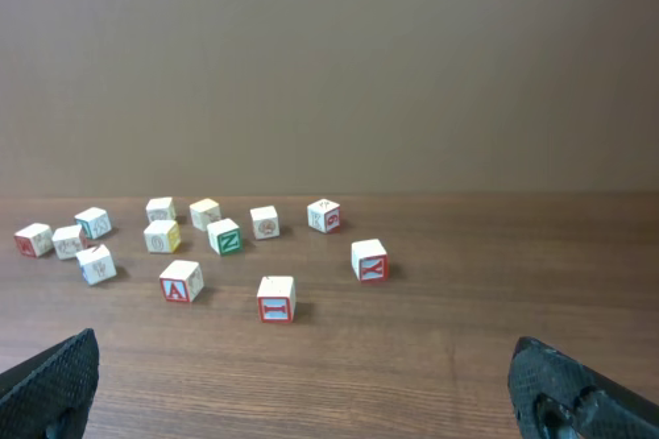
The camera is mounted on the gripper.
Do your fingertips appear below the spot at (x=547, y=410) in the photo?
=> No.
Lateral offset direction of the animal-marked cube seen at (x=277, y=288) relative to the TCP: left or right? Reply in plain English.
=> The animal-marked cube seen at (x=277, y=288) lies to the gripper's left.
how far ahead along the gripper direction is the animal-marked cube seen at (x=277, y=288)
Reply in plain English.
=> Looking down the gripper's axis, the fingertips are behind the animal-marked cube seen at (x=277, y=288) by 24.5 cm.
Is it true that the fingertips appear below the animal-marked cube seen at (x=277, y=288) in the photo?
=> Yes.
